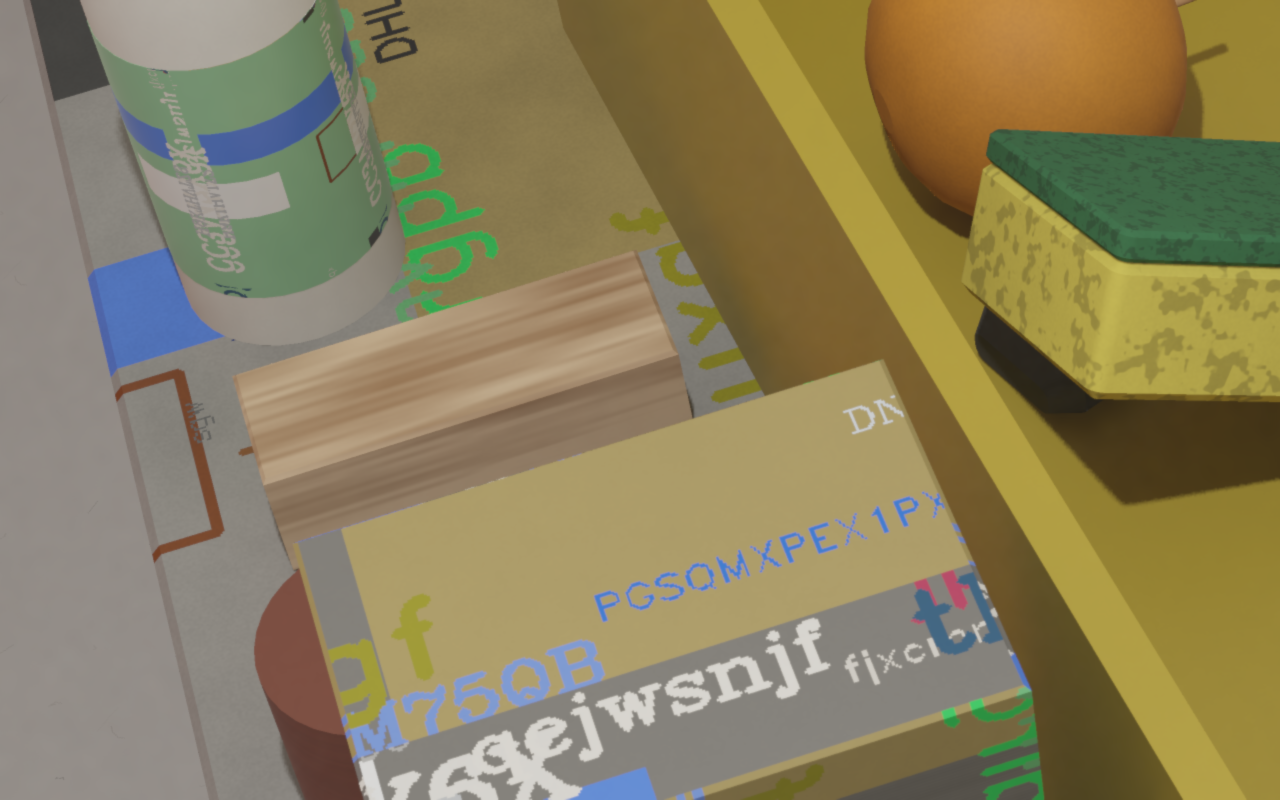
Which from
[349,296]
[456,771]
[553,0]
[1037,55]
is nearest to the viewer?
[456,771]

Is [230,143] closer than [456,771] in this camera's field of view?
No

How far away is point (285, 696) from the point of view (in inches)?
25.51

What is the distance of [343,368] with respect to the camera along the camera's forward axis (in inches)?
28.42

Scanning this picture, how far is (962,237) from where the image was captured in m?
0.755

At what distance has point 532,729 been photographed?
1.627ft

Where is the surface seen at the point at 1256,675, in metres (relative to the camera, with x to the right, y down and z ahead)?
(0.114, 0.051, 0.672)

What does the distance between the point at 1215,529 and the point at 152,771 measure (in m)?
0.940

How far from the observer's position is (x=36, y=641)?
162.6 cm

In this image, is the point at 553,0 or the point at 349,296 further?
the point at 553,0

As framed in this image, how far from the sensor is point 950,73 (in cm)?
71.0

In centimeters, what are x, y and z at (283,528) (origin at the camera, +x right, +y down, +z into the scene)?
(-7.0, 2.5, 71.6)

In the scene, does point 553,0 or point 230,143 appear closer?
point 230,143

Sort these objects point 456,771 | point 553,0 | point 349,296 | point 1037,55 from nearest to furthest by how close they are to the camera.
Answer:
1. point 456,771
2. point 1037,55
3. point 349,296
4. point 553,0

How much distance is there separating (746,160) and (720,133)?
1.7 cm

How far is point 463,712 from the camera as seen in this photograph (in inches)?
19.67

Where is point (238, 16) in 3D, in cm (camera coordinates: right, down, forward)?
(-7.7, -7.4, 70.0)

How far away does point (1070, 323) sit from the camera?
65.4 centimetres

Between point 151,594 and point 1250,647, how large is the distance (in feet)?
3.329

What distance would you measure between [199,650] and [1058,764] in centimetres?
19.9

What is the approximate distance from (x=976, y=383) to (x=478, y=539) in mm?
96

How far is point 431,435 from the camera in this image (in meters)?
0.709

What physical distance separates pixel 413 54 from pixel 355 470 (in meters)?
0.144
